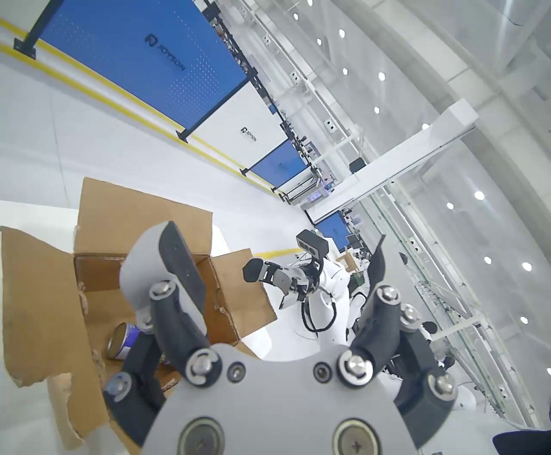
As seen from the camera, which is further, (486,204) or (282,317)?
(486,204)

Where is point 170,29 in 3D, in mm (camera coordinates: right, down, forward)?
(-879, -1550, 1501)

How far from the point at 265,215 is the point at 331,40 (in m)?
7.348

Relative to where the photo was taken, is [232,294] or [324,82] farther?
[324,82]

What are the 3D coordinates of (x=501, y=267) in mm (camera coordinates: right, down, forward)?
(6776, 1257, 5865)

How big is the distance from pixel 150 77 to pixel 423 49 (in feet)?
24.134

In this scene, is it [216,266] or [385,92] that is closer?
[216,266]

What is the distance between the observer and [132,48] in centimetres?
149.6

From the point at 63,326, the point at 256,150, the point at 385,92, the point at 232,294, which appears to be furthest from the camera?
the point at 385,92

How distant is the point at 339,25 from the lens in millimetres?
6624

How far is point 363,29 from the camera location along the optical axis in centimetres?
633.7

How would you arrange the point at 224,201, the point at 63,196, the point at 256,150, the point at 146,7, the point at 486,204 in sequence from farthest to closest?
the point at 486,204
the point at 256,150
the point at 224,201
the point at 146,7
the point at 63,196

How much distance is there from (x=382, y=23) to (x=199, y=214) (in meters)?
8.774

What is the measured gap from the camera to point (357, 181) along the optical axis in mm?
6726

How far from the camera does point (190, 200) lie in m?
1.995

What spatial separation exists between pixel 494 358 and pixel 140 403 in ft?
32.970

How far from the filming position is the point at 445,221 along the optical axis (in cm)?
704.7

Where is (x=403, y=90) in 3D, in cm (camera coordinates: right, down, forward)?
(398.1, -450.3, 648.7)

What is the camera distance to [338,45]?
683.9cm

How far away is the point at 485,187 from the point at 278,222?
6169 mm

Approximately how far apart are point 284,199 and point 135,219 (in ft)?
18.130

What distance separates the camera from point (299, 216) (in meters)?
6.372

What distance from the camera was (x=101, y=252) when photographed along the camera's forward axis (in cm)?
32.5
